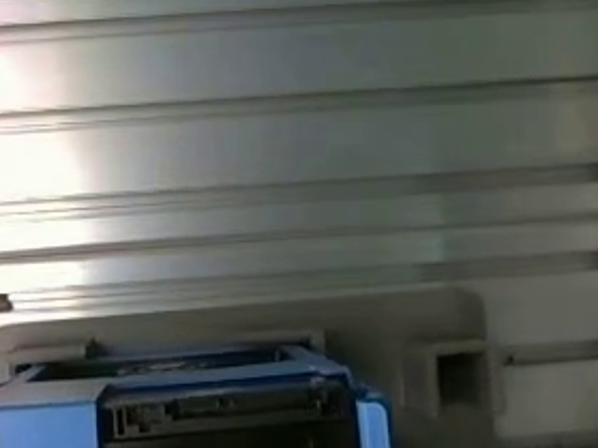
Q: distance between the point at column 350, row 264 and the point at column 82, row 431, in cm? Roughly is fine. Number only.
19

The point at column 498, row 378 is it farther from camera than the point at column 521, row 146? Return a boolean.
False

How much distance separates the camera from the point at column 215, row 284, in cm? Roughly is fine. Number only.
37

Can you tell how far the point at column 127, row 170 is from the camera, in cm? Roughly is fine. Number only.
37

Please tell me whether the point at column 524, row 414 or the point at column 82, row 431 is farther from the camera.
point at column 524, row 414

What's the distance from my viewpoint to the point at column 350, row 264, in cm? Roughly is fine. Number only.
38

